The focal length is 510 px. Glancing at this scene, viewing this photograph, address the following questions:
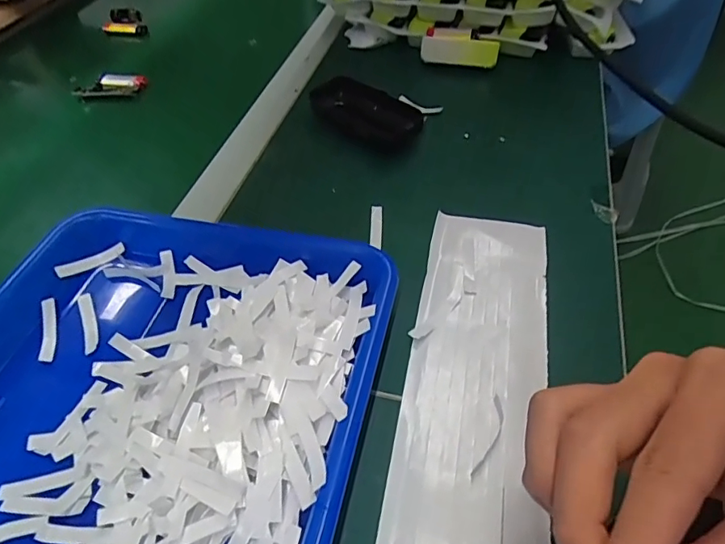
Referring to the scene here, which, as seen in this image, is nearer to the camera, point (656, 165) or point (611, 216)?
point (611, 216)

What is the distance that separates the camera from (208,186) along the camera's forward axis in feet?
1.919

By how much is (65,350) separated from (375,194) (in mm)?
271

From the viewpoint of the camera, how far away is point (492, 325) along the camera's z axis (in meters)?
0.321

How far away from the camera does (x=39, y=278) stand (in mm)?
353

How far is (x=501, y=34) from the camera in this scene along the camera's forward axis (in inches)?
21.51

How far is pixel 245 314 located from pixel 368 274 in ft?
0.265

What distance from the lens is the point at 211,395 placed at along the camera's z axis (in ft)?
0.897

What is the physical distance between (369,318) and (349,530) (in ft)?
0.359

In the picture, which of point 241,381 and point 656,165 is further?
point 656,165

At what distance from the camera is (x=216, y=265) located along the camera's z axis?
356 mm

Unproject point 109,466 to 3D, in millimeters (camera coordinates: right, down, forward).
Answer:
(-130, 100, 261)

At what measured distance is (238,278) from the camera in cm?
34.9

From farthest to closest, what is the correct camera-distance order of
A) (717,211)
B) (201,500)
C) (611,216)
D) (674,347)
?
1. (717,211)
2. (674,347)
3. (611,216)
4. (201,500)

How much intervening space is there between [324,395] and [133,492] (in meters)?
0.107

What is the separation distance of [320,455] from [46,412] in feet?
0.542

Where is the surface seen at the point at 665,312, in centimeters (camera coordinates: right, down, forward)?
(76.4, 10.3, 127.6)

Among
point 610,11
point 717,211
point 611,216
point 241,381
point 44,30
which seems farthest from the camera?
point 717,211

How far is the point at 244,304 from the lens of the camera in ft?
1.034

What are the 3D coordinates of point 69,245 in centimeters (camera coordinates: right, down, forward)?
(-20.9, -1.9, 36.1)

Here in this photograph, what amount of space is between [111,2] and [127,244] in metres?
0.752

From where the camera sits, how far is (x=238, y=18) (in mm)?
1026

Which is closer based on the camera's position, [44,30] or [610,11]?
[610,11]
